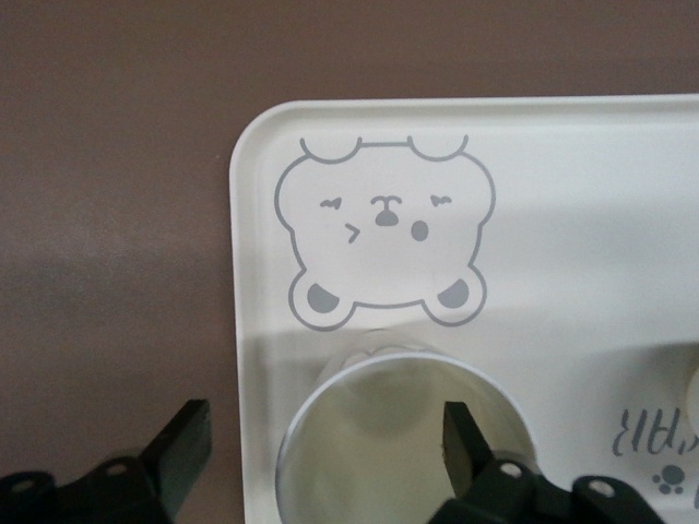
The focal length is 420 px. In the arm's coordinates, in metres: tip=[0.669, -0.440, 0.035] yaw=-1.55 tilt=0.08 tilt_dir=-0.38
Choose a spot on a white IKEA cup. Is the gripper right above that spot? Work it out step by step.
White IKEA cup: at (360, 461)
Spot straight below the gripper: (328, 404)
Gap right in the picture: about 0.013 m
Gap up in the picture: about -0.024 m
Picture right, in the arm's axes = (cos(yaw), sin(yaw)) = (cos(-1.55), sin(-1.55)) = (0.021, -1.000)
Picture up, in the arm's axes = (-sin(yaw), cos(yaw)) = (1.000, 0.021)
Move = gap right * picture right + gap up * picture up = 0.013 * (0.021, -1.000) + (-0.024) * (1.000, 0.021) = (-0.024, -0.014) m
New position = tip + move = (0.669, -0.440) + (-0.024, -0.014) = (0.645, -0.454) m
Length of the move = sqrt((-0.024)^2 + (-0.014)^2) = 0.028 m
Lined up (within 0.02 m)? 0.028 >= 0.02, so no
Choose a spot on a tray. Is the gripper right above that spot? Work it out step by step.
Tray: at (518, 234)
Spot straight below the gripper: (328, 404)
Gap right in the picture: about 0.092 m
Gap up in the picture: about 0.075 m
Picture right, in the arm's axes = (cos(yaw), sin(yaw)) = (cos(-1.55), sin(-1.55)) = (0.021, -1.000)
Picture up, in the arm's axes = (-sin(yaw), cos(yaw)) = (1.000, 0.021)
Move = gap right * picture right + gap up * picture up = 0.092 * (0.021, -1.000) + 0.075 * (1.000, 0.021) = (0.077, -0.090) m
New position = tip + move = (0.669, -0.440) + (0.077, -0.090) = (0.746, -0.530) m
Length of the move = sqrt(0.077^2 + (-0.090)^2) = 0.118 m
Lined up (within 0.02 m)? 0.118 >= 0.02, so no
